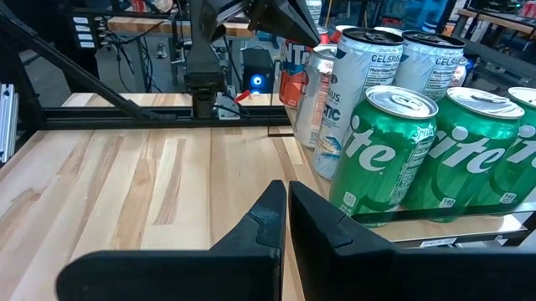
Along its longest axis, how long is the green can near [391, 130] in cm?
10.9 cm
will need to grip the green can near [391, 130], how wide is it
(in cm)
6.0 cm
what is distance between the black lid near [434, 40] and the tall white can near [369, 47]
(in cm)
6.9 cm
